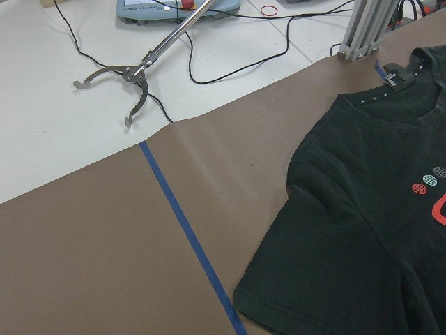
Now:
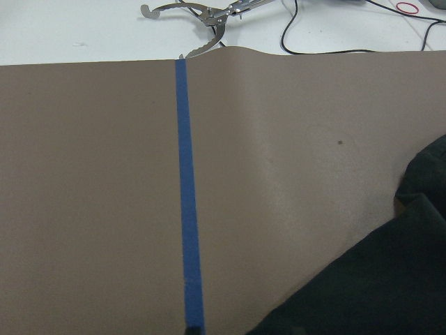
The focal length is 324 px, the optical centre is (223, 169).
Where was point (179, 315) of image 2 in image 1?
[208, 286]
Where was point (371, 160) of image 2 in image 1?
[270, 170]
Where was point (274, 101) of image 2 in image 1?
[208, 152]
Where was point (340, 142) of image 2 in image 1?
[252, 165]
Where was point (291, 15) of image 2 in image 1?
[188, 46]
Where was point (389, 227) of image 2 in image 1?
[286, 206]
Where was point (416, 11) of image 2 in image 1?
[276, 11]
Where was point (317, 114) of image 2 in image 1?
[234, 151]
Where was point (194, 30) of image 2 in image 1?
[122, 87]
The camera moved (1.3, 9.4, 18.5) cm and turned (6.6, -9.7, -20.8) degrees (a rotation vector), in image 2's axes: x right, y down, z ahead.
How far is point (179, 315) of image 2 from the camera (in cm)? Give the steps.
In image 1: (208, 286)
Lens distortion: small
Without the rotation = (208, 286) rotated by (-6.6, 9.7, 20.8) degrees = (213, 325)
Disparity in x = 213 - 179 = 34 px
Pixels from centre = 213 - 223 = -10 px
Depth = (focal length · move right - pixels from centre · move ahead) / disparity = (324 · 1.3 - (-10) · 18.5) / 34 = (421.2 - (-185)) / 34 = 606.2 / 34 = 17.8 cm
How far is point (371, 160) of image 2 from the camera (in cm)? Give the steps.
In image 1: (270, 170)
Lens distortion: small
Without the rotation = (270, 170) rotated by (-6.6, 9.7, 20.8) degrees = (317, 235)
Disparity in y = 235 - 160 = 75 px
Pixels from centre = 235 - 169 = 66 px
Depth = (focal length · move down - pixels from centre · move ahead) / disparity = (324 · 9.4 - 66 · 18.5) / 75 = (3045.6 - 1221) / 75 = 1824.6 / 75 = 24.3 cm
